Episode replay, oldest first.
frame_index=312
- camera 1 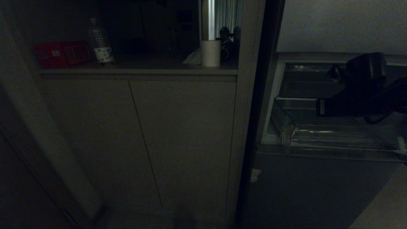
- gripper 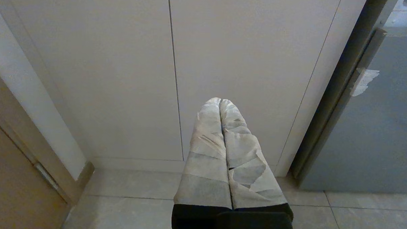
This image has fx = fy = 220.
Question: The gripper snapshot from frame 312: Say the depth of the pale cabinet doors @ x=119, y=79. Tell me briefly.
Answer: Estimated at 0.854 m.

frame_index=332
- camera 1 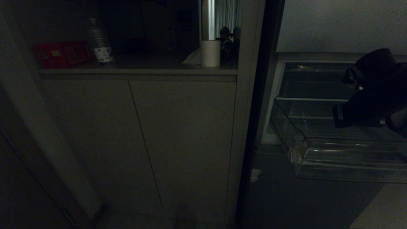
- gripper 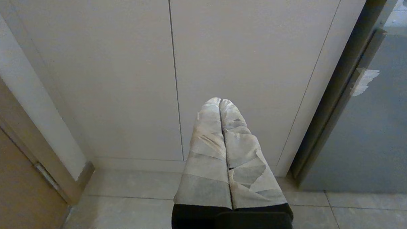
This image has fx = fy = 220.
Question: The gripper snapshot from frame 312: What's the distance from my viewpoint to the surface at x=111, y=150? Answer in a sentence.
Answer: The surface at x=111, y=150 sits about 1.168 m away.

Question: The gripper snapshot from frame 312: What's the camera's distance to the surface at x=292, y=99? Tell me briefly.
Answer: About 0.887 m from the camera.

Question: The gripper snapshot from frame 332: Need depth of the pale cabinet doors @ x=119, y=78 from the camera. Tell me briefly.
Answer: Roughly 0.854 m.

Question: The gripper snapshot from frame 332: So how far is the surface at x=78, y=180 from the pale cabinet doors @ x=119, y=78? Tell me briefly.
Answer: Close to 0.662 m.

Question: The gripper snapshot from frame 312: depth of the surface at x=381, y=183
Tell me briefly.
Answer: 1.080 m from the camera.

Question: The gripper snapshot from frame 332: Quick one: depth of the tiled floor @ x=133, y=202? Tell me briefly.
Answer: Depth: 1.122 m.

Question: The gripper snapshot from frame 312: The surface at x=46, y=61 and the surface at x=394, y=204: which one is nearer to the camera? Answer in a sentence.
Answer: The surface at x=46, y=61 is closer to the camera.

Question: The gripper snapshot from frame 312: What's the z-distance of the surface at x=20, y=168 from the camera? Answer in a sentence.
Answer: That's 0.808 m.

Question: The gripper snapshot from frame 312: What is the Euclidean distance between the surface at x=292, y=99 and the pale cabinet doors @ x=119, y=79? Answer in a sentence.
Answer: My estimate is 0.702 m.

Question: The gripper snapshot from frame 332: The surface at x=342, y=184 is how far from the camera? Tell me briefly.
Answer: Maybe 1.097 m.

